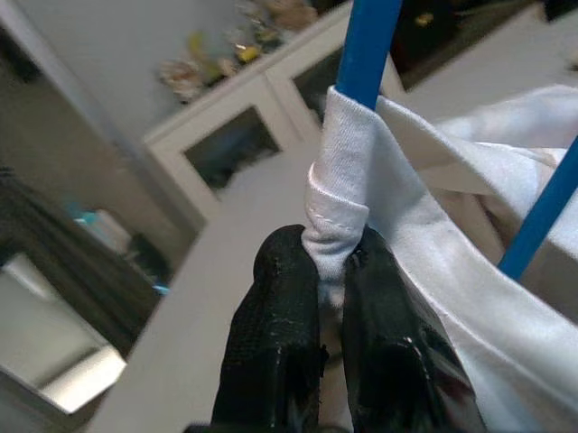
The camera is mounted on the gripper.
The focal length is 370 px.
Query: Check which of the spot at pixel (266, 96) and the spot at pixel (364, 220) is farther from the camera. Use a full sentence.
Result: Ranking the spot at pixel (266, 96) and the spot at pixel (364, 220) by depth, the farther comes out as the spot at pixel (266, 96).
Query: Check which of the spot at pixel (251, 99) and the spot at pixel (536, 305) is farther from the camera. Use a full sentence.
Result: Ranking the spot at pixel (251, 99) and the spot at pixel (536, 305) by depth, the farther comes out as the spot at pixel (251, 99).
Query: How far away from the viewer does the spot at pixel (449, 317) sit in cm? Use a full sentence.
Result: Along the camera's viewing axis, the spot at pixel (449, 317) is 8.9 centimetres out.
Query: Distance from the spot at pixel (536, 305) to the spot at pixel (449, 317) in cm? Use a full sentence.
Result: A string stretched from the spot at pixel (449, 317) to the spot at pixel (536, 305) would measure 1.9 centimetres.
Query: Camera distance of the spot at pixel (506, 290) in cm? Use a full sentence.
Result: The camera is separated from the spot at pixel (506, 290) by 8.4 centimetres.
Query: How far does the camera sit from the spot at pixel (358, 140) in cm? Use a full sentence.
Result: The depth of the spot at pixel (358, 140) is 7.2 centimetres.
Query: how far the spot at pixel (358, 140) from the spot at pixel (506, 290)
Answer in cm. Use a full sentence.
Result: The distance separating the spot at pixel (358, 140) and the spot at pixel (506, 290) is roughly 5.0 centimetres.
